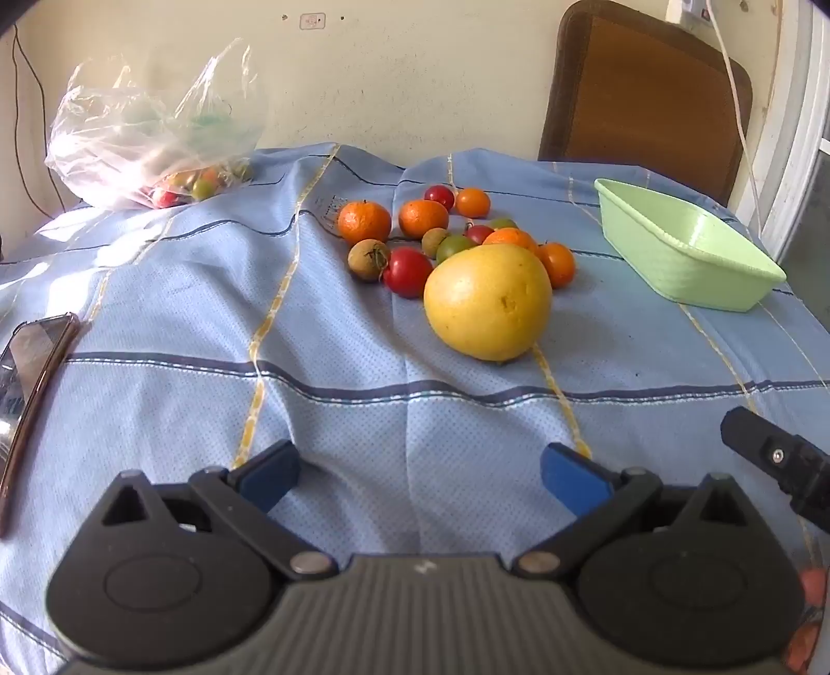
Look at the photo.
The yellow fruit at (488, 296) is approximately 0.06 m in width.
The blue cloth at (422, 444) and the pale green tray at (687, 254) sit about 0.22 m from each other.
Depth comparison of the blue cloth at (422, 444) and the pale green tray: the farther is the pale green tray.
